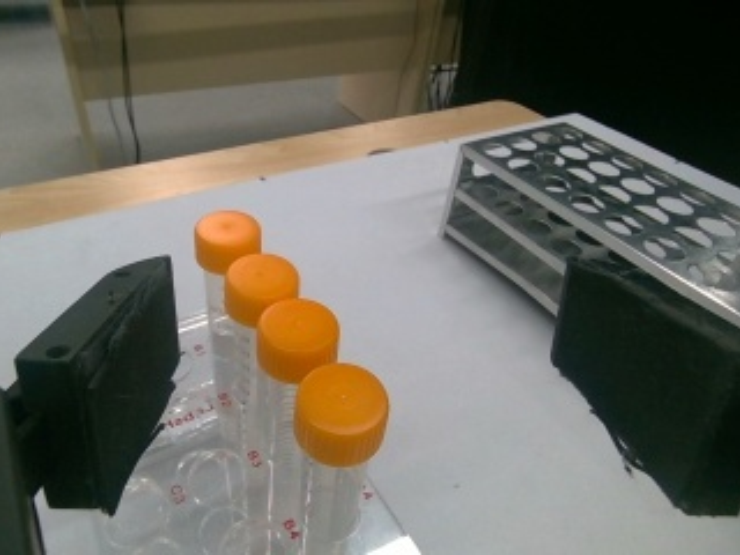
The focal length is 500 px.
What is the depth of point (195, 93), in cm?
227.9
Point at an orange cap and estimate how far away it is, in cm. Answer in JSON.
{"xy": [343, 401], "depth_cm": 10.8}
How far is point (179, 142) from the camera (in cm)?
190.5
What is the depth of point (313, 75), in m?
1.60
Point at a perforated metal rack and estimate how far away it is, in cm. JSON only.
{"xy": [572, 200], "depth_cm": 28.0}
